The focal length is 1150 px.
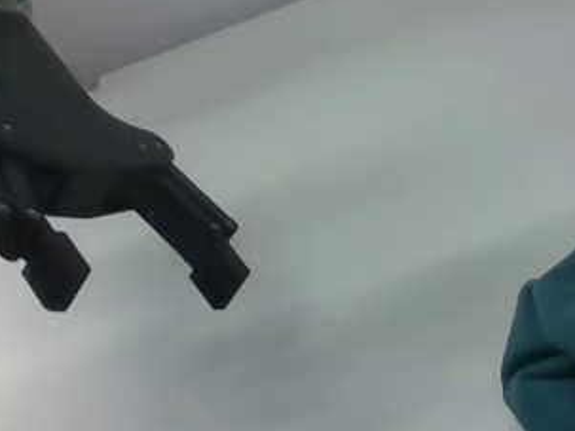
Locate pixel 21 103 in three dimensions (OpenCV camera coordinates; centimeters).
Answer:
(-8.6, -3.6, 37.9)

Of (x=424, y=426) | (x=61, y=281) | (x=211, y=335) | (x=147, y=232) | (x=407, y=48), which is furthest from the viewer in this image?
(x=407, y=48)

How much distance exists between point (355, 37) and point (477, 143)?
19.6 cm

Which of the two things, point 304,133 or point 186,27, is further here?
point 186,27

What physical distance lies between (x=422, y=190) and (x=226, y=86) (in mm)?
228

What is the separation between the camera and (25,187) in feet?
1.192

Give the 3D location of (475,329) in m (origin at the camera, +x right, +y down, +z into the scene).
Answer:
(0.078, 0.047, 0.474)

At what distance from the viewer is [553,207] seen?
0.534 m

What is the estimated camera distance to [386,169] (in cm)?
61.2

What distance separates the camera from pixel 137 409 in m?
0.492

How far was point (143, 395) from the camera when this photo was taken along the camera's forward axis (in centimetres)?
49.9

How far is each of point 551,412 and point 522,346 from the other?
0.038 m

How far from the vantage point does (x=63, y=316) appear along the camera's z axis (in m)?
0.575

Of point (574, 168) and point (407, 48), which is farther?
point (407, 48)

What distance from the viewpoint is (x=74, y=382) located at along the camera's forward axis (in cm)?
52.1

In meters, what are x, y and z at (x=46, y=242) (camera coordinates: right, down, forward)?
(-0.073, 0.008, 0.354)

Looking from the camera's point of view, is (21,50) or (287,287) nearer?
(21,50)

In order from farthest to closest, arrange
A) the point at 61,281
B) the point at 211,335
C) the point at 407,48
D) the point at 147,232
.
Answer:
the point at 407,48, the point at 147,232, the point at 211,335, the point at 61,281

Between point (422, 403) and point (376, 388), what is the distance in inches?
0.90

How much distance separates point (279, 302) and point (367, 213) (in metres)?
0.076

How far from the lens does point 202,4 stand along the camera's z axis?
863mm

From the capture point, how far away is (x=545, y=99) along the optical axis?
0.627 meters

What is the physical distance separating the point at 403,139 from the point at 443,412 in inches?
9.05
